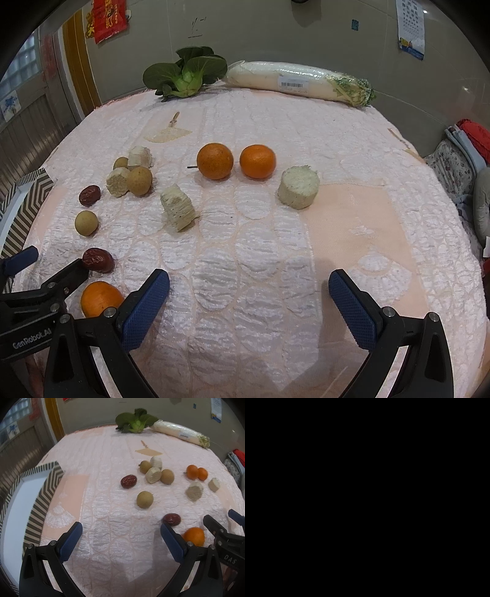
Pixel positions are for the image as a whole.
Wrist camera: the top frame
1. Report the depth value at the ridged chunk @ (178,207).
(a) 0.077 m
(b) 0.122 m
b
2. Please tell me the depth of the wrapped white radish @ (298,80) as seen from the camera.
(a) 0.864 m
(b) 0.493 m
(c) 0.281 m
c
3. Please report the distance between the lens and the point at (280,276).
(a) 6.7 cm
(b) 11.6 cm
b
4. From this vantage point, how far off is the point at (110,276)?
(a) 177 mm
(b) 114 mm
b
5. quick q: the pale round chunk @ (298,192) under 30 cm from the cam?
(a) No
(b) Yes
b
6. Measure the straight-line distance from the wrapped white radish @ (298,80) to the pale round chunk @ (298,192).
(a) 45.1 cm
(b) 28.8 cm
b
